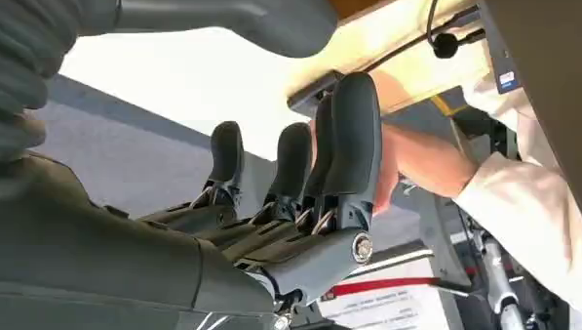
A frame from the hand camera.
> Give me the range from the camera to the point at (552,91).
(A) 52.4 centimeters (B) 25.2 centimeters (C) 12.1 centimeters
B
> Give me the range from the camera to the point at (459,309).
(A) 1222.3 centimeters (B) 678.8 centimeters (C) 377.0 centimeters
B
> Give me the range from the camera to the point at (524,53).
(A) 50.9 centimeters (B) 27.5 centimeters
B
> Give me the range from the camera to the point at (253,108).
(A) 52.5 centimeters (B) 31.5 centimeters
A
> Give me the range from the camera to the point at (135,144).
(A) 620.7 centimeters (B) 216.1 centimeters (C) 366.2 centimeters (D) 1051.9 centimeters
B
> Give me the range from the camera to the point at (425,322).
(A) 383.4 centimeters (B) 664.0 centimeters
B
